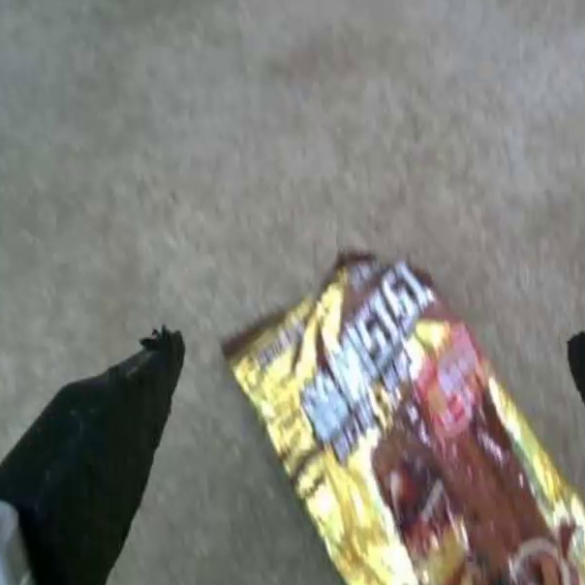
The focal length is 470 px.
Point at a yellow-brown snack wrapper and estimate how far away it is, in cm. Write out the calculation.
Position in the image: (435, 466)
Opposite edges: (337, 568), (535, 436)
Apparent span = sqrt((535 - 337)^2 + (568 - 436)^2) = 238 px
Physical span ≈ 6.9 cm
Depth = focal length * physical span / apparent span = 470 * 6.9 / 238 = 13.6 cm
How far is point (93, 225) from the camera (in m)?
0.195
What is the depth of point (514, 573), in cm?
13.2
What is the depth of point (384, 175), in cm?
20.7
